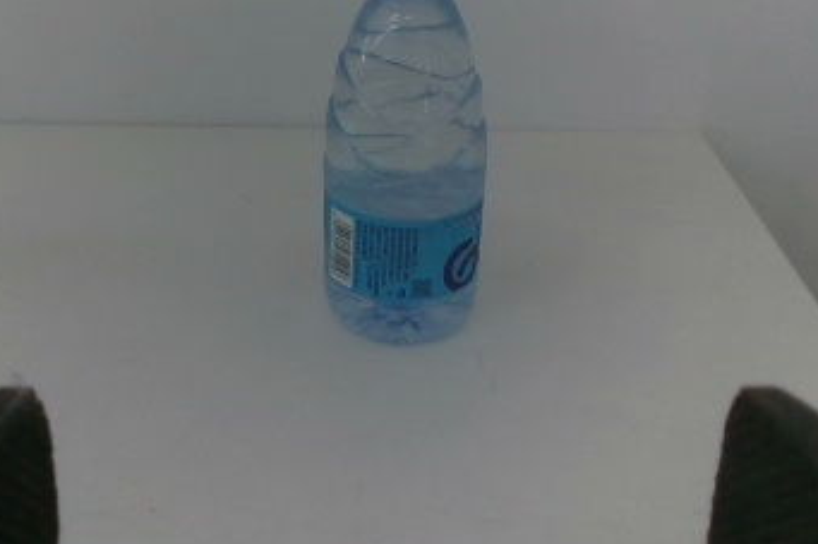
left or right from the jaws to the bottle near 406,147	Right
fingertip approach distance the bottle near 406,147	11.3 in
